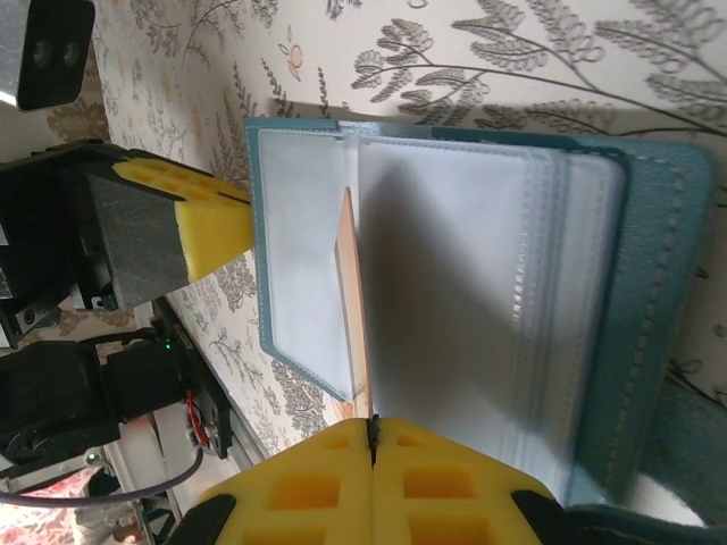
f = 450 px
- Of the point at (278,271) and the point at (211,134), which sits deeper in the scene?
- I'd go with the point at (211,134).
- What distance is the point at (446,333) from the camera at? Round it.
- Close to 12 centimeters.
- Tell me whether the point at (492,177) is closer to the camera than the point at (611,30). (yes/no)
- No.
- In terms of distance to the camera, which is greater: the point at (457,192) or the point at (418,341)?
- The farther one is the point at (418,341).
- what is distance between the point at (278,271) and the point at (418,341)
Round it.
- It comes to 8 centimeters.
